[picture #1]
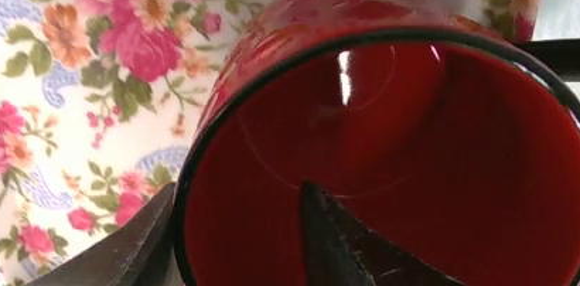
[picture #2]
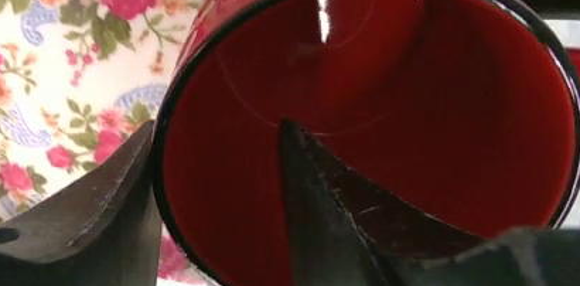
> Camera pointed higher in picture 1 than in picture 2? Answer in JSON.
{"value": "yes"}
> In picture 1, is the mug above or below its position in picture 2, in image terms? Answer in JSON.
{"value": "below"}
